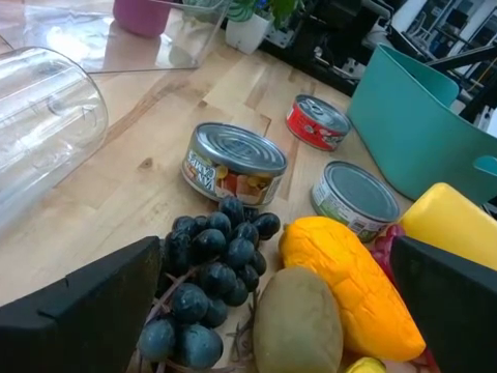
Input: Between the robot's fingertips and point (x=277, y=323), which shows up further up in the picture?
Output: The robot's fingertips.
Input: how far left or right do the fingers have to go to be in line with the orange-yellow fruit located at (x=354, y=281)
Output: Right 5.6cm.
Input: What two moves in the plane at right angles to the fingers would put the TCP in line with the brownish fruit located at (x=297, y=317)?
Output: Right 1.6cm, down 6.7cm.
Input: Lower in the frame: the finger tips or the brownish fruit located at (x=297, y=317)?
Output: The brownish fruit located at (x=297, y=317).
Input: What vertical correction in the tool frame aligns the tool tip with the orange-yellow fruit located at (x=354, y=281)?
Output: Down 7.0cm.
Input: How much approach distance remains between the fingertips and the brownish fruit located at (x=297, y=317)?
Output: 4.6cm.
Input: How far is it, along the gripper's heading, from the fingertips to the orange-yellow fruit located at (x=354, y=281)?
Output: 8.2cm.
